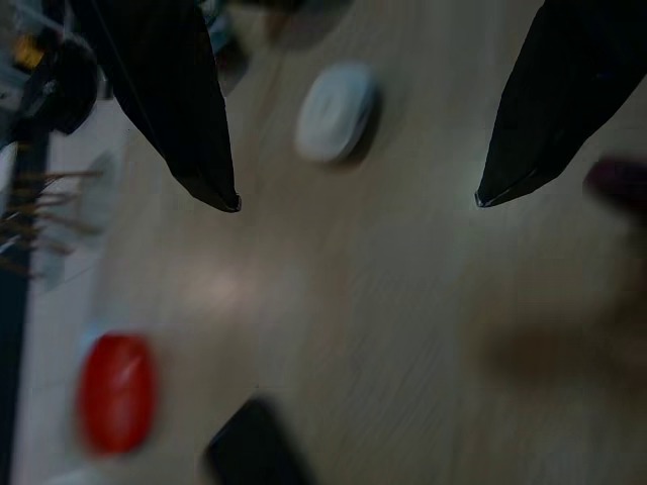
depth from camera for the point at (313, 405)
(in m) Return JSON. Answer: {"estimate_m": 0.228}
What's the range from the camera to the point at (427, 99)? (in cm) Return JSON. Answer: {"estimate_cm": 20.0}
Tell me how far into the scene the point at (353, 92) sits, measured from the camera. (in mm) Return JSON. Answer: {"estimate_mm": 222}
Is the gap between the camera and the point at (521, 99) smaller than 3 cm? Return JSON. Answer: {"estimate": false}
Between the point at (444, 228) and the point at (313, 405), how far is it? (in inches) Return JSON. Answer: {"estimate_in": 4.9}
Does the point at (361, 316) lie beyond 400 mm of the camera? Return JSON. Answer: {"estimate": false}
